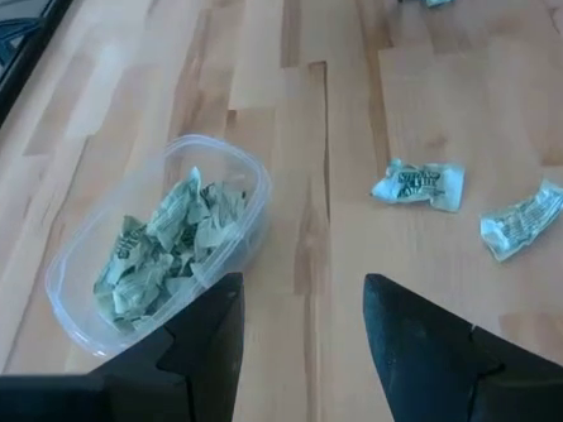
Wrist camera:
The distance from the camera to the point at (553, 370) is 61 millimeters.
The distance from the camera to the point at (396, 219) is 260 millimeters.
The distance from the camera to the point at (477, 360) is 63 millimeters.
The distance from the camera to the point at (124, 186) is 337 millimeters.
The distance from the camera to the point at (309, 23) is 399 millimeters.
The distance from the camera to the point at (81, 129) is 396 millimeters.
